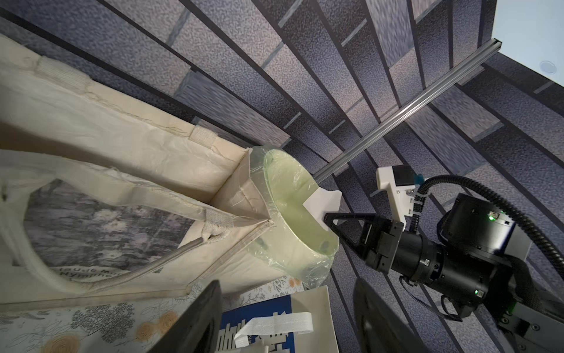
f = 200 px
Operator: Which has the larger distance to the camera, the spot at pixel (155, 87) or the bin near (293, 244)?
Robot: The spot at pixel (155, 87)
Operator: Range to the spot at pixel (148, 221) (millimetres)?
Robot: Approx. 277 millimetres
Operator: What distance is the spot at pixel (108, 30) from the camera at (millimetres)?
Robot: Approx. 323 millimetres
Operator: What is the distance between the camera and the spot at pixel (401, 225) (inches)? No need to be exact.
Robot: Approx. 10 inches
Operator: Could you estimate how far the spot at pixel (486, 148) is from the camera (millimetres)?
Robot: Approx. 595 millimetres
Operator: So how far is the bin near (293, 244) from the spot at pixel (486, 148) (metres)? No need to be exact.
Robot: Approx. 0.67 metres
